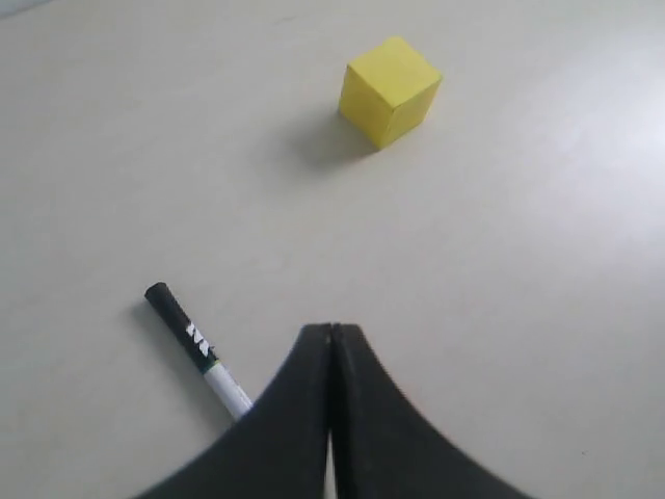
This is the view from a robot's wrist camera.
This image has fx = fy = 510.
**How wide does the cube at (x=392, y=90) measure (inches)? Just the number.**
3.4

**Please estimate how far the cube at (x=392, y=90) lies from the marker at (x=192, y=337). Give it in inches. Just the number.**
10.2

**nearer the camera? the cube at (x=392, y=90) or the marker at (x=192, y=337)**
marker

